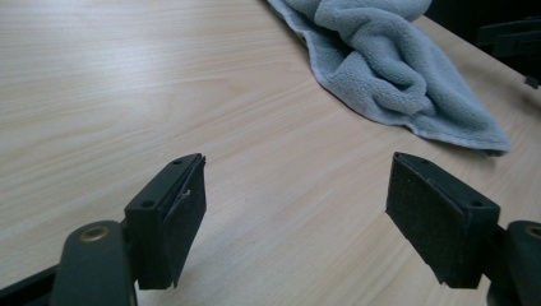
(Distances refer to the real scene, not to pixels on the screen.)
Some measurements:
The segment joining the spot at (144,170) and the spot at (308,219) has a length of 0.100 m.
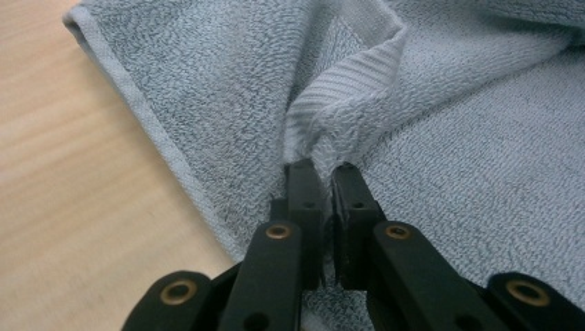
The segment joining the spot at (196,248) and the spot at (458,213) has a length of 0.104 m.
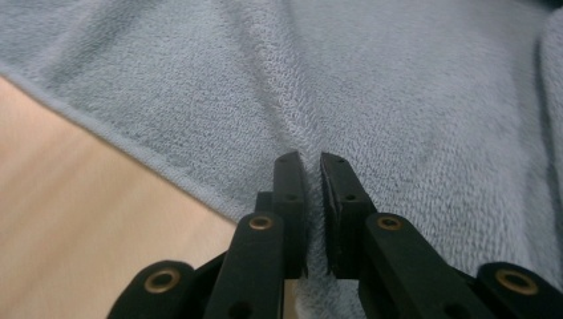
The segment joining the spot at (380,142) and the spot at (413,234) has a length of 0.087 m.
